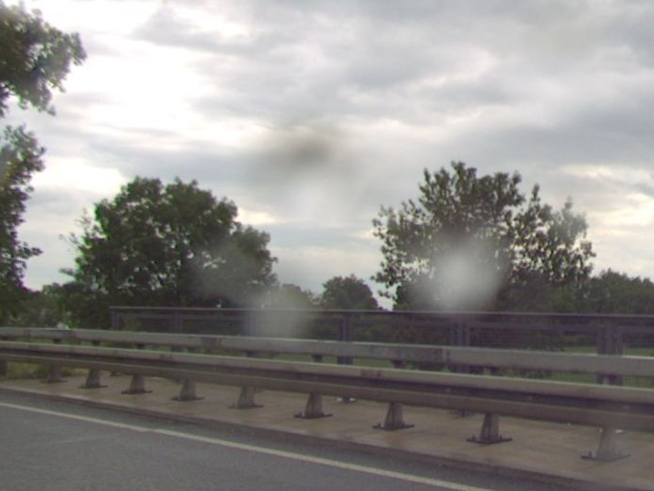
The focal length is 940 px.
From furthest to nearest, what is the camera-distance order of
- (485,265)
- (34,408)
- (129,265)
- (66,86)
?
(66,86) > (129,265) > (485,265) > (34,408)

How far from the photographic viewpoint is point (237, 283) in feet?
176

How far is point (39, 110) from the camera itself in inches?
2259

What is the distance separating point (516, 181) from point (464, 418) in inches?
1154

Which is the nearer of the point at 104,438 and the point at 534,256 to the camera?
the point at 104,438

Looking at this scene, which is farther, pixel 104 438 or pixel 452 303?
pixel 452 303

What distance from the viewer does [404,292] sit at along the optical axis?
39.8 m

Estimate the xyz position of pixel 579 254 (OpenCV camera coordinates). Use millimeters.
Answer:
(10436, 313, 38005)

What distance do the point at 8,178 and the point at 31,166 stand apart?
410 centimetres

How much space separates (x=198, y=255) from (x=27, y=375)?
35180 millimetres

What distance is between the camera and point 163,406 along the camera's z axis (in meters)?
13.1

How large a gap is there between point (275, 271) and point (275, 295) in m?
1.45

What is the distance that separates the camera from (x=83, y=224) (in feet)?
210

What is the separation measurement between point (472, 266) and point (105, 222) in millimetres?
22805

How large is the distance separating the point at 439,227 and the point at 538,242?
14.5ft

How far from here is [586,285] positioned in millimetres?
37156

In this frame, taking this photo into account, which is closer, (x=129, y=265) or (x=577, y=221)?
(x=577, y=221)

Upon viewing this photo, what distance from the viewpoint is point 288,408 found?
1234 centimetres

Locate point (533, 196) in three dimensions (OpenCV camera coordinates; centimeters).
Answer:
(844, -199, 3802)

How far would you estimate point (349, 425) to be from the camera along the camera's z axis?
10.4m

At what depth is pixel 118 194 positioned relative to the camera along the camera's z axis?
5518 centimetres

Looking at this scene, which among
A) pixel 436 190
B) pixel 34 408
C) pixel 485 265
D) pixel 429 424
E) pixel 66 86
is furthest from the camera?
pixel 66 86

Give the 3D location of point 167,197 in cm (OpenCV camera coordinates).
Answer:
(-832, -249, 5465)
